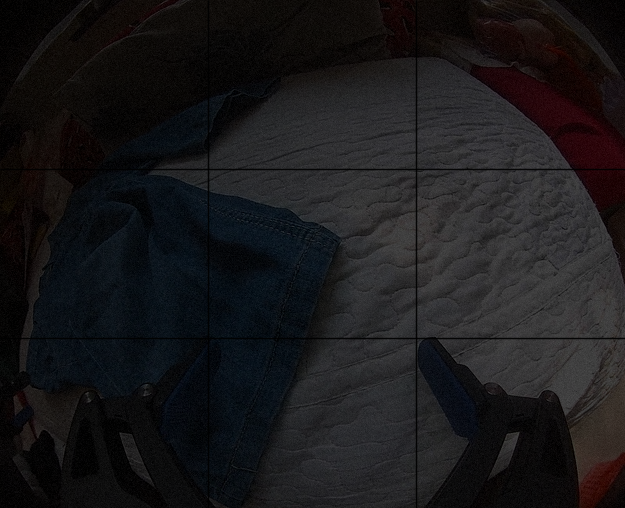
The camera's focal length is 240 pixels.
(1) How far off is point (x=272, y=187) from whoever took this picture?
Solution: 186 millimeters
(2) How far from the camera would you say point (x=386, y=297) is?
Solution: 136 millimeters
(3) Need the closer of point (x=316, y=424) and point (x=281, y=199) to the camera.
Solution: point (x=316, y=424)
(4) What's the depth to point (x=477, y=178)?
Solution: 158 millimeters
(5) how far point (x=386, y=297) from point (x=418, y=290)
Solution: 20 millimeters
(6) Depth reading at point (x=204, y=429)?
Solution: 112 millimeters
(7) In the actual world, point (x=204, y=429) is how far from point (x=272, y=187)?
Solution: 184 millimeters
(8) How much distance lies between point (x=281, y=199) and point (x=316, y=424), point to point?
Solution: 157 millimeters
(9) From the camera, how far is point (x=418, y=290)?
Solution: 135 millimeters
